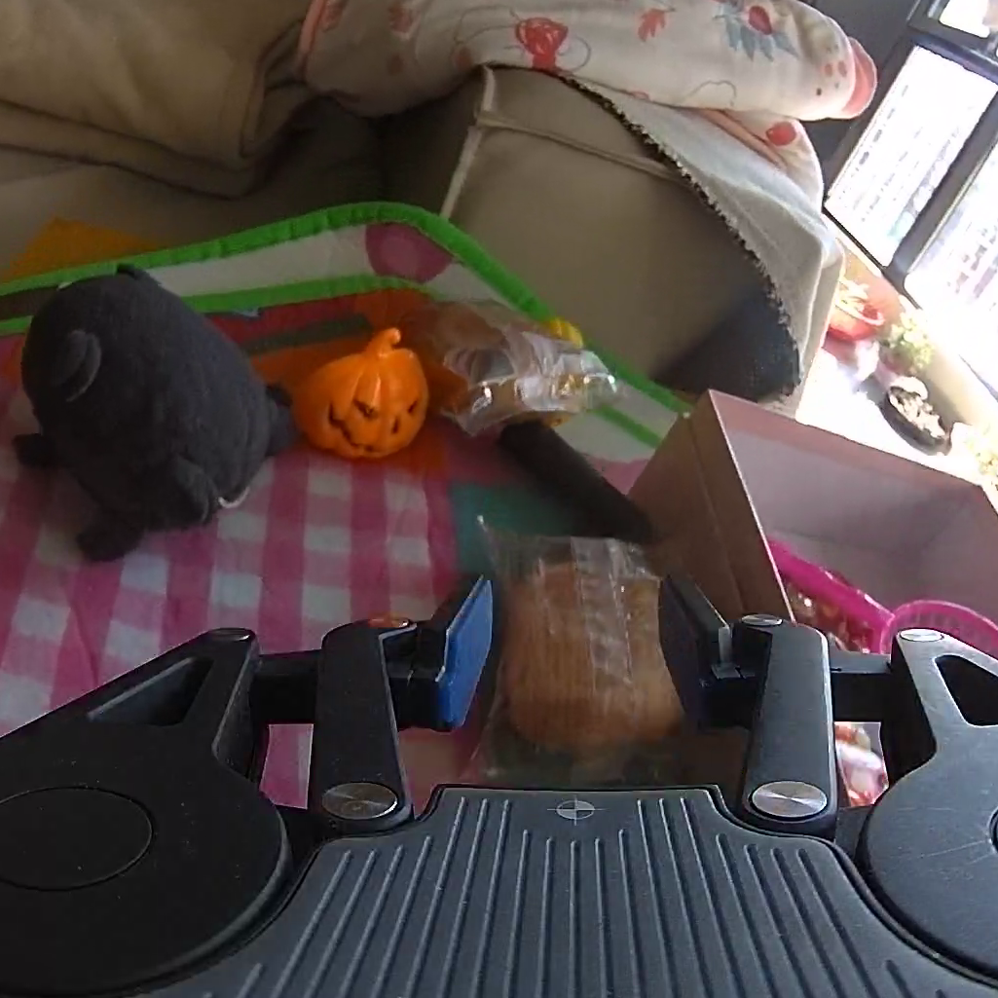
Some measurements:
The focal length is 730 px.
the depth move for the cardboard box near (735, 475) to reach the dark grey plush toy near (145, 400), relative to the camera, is closer
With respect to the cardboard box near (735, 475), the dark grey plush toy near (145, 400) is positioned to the left in the frame.
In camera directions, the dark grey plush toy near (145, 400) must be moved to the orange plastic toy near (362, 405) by 4.2cm right, 0.1cm down and 8.7cm forward.
